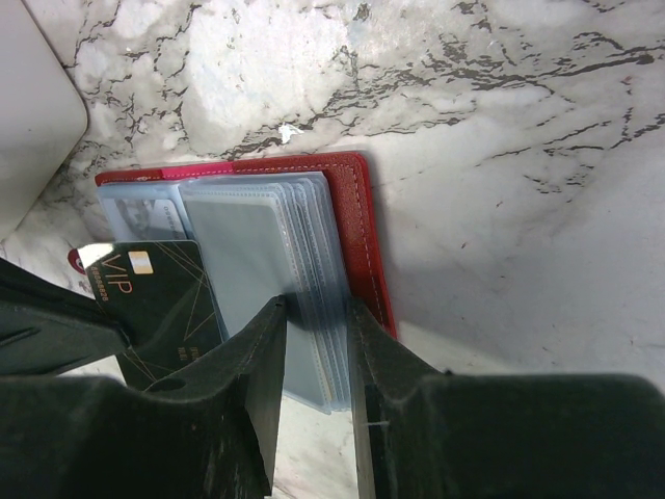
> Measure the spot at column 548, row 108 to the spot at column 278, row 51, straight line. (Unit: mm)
80 mm
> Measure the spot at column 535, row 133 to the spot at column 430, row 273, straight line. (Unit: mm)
53 mm
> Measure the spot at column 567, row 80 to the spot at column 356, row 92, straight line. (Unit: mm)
55 mm
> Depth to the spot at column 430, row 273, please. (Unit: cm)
13.3 cm
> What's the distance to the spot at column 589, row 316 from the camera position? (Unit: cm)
11.2 cm
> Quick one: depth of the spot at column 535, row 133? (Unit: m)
0.099 m
